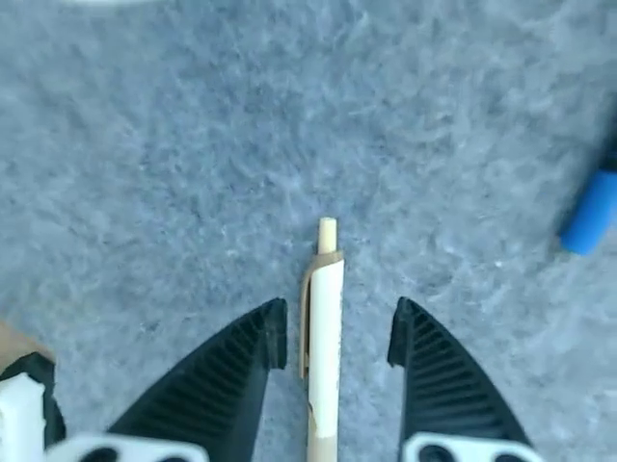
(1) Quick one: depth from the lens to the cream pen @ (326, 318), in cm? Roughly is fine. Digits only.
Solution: 14
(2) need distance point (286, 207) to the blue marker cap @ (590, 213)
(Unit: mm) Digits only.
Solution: 91
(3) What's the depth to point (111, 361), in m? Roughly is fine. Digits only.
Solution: 0.16
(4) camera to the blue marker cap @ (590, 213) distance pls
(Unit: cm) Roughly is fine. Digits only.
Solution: 13
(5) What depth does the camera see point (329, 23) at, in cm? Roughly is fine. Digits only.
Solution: 13
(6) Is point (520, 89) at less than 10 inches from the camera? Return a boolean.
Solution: true
